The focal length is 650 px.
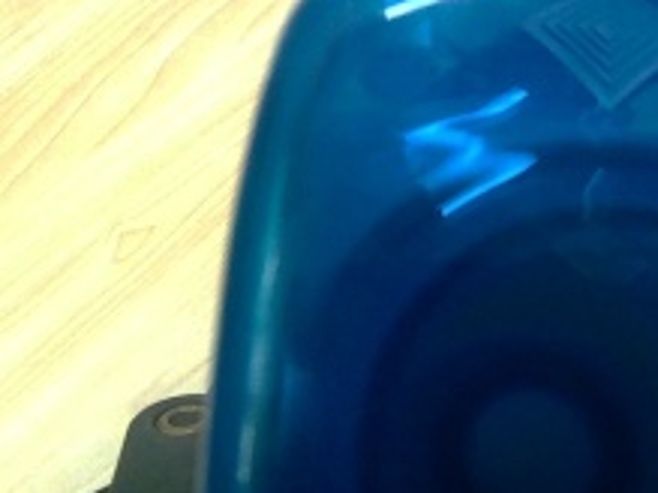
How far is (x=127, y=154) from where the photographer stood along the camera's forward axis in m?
0.30

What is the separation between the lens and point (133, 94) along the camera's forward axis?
12.16 inches

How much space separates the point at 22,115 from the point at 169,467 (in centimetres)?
28.2

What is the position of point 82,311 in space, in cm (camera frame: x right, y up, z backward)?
(-9.7, -2.6, -26.9)

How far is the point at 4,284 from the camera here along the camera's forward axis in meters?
0.28

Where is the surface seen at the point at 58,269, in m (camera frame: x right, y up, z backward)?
(-0.110, -0.010, -0.279)

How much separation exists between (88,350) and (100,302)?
2.0 centimetres

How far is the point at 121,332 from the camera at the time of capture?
10.35 inches

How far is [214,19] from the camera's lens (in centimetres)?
32.0

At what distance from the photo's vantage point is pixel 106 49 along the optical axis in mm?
322

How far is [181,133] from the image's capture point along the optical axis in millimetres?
297

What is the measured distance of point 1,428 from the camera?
25.5 centimetres

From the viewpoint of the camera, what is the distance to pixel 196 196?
282mm

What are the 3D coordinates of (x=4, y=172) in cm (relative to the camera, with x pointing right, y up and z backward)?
(-14.0, 3.1, -30.2)
